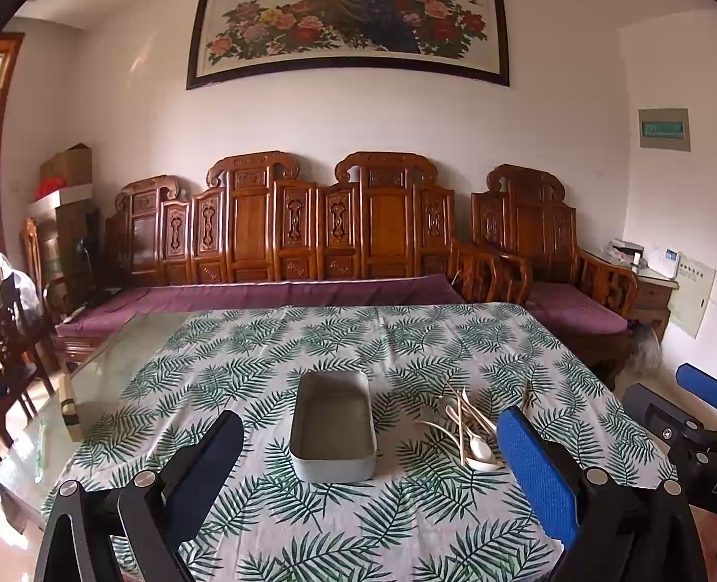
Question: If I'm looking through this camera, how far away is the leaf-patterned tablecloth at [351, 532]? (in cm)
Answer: Estimated at 30.6 centimeters.

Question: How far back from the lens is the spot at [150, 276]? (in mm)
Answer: Roughly 1563 millimeters from the viewpoint.

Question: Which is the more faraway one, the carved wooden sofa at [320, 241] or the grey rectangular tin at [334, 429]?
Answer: The carved wooden sofa.

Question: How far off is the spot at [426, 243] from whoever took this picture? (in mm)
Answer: Roughly 1574 millimeters from the viewpoint.

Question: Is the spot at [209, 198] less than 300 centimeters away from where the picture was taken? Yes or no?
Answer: yes

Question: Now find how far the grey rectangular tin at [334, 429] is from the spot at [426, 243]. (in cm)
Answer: Straight line: 124.8 centimeters.

